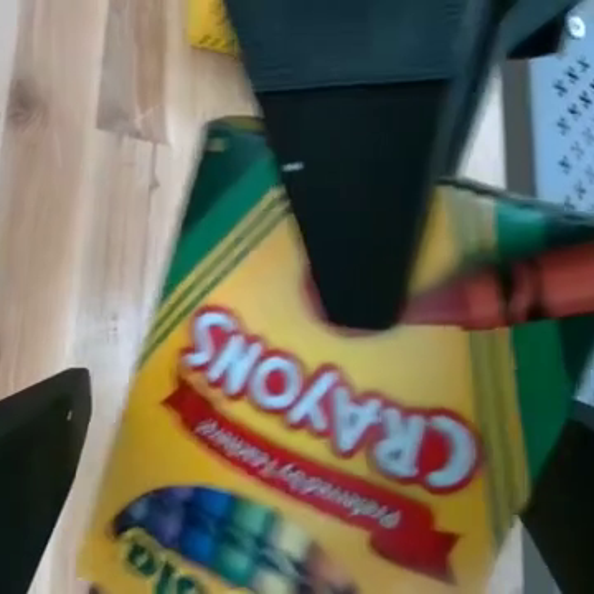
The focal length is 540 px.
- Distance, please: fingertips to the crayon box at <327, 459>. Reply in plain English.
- Measured from the fingertips, the crayon box at <327, 459> is 0.029 meters away.
